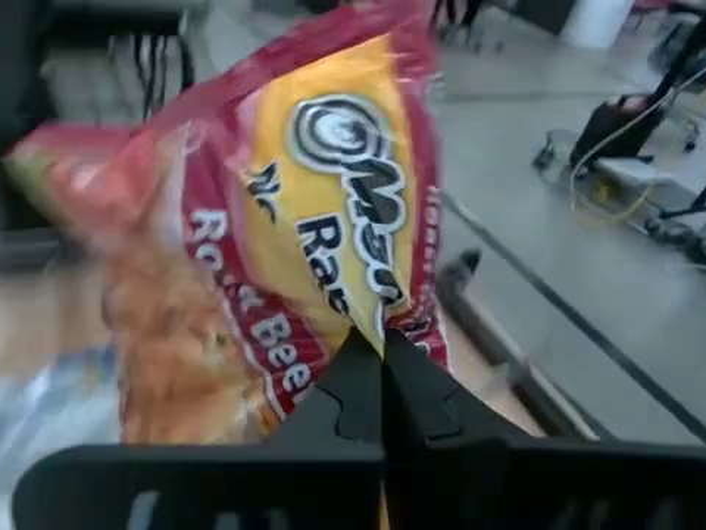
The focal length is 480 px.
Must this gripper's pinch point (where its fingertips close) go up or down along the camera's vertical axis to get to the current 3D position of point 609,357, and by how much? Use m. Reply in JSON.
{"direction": "down", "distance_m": 0.328}

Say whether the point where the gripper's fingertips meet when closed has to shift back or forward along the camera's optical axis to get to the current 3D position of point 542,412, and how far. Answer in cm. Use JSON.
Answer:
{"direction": "forward", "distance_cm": 30.2}

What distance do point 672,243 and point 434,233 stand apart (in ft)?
10.034

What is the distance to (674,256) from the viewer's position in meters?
2.553

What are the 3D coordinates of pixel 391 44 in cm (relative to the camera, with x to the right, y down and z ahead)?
(0.9, -5.1, 11.2)

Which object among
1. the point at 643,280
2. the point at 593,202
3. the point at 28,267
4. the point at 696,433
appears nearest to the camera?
the point at 28,267

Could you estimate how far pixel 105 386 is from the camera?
0.348m

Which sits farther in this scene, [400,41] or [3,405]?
[3,405]

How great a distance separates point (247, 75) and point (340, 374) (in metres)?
0.076

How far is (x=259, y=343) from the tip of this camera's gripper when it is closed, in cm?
2.7

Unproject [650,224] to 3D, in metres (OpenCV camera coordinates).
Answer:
(1.608, -0.218, 2.679)

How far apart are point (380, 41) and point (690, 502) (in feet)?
0.343

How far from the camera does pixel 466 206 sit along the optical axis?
2516mm

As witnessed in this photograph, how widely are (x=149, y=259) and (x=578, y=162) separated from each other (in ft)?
10.894

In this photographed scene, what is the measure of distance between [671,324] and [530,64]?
372.7cm

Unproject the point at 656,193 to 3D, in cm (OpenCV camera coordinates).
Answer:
(173.3, -40.8, 283.4)

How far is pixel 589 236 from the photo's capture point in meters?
2.529

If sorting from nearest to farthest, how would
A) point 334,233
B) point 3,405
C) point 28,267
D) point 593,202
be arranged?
1. point 334,233
2. point 3,405
3. point 28,267
4. point 593,202

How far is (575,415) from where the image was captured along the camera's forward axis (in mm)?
402

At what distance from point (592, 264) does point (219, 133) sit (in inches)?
98.80

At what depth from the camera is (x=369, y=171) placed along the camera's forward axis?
0.343 feet

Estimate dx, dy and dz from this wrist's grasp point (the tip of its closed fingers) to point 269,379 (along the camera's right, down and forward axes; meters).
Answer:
(-0.024, 0.008, 0.005)

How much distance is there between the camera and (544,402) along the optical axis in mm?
413

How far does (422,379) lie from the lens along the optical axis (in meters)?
0.079

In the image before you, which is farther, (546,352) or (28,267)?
(546,352)

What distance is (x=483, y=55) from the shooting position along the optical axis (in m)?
4.926

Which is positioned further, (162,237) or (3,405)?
(3,405)
